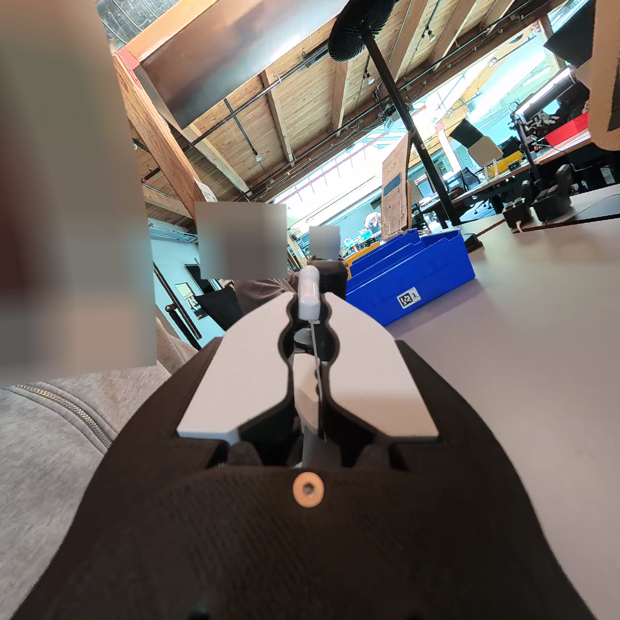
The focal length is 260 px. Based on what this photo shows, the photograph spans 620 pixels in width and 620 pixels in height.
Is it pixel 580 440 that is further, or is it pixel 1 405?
pixel 1 405

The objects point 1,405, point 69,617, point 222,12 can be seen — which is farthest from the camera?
point 222,12

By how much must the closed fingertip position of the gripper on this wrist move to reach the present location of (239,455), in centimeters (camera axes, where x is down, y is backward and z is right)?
(4.0, 8.7, -1.6)

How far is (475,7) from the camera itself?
179.16 inches

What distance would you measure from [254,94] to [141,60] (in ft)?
6.861

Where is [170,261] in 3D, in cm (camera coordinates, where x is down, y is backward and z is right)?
(-92.5, -491.9, -264.7)

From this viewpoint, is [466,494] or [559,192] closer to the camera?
[466,494]

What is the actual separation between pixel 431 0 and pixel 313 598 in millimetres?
6261

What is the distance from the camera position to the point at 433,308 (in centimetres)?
49.8

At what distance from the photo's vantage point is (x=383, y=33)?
3.960 metres

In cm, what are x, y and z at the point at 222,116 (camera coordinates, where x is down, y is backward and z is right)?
(-269.6, -361.6, -122.3)

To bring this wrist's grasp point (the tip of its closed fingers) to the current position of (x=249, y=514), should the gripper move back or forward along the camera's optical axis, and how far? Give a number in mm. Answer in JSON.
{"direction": "back", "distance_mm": 99}

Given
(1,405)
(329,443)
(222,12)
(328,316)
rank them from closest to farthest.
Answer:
(328,316)
(1,405)
(329,443)
(222,12)

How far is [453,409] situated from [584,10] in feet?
7.036

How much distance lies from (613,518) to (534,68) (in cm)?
773.0

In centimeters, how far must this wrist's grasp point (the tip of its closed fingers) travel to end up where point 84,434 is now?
23.4

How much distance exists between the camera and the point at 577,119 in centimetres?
188.5

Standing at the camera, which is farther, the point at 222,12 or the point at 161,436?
the point at 222,12

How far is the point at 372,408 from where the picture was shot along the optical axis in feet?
0.234

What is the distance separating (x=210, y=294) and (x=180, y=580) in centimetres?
145.5

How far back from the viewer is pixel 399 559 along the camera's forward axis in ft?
0.139

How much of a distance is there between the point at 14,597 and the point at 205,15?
2904mm

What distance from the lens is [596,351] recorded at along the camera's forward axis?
223mm

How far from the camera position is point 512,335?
0.303 meters

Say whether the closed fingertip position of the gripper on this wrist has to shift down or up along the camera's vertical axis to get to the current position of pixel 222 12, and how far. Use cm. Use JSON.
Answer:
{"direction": "up", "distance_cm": 211.2}

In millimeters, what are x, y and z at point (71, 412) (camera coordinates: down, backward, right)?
(89, -224, -206)

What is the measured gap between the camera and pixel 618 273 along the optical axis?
299mm
